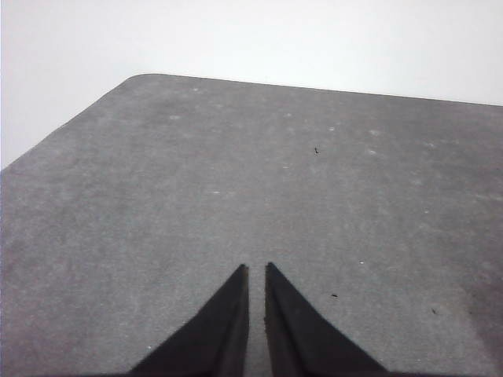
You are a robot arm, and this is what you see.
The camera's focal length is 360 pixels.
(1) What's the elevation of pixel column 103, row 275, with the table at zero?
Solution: Measured up from the table, pixel column 103, row 275 is at 0.0 centimeters.
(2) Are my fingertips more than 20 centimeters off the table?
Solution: No
